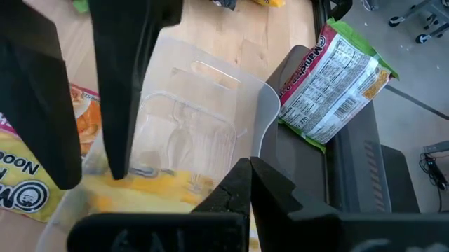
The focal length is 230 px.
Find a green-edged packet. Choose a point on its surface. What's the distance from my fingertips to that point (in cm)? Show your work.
Where the fingertips would meet: at (248, 166), depth ≈ 10.9 cm
Green-edged packet: at (330, 77), depth ≈ 27.3 cm
Forward = object depth - fingertip depth = 27.3 - 10.9 = 16.4 cm
Right of the fingertips ≈ 11.5 cm
Down from the fingertips ≈ -8.0 cm
Straight-line distance = sqrt(forward^2 + right^2 + down^2) = sqrt(16.4^2 + 11.5^2 + (-8.0)^2) = 21.6 cm
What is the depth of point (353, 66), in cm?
26.7
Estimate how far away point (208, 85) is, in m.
0.300
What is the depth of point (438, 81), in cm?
280.8
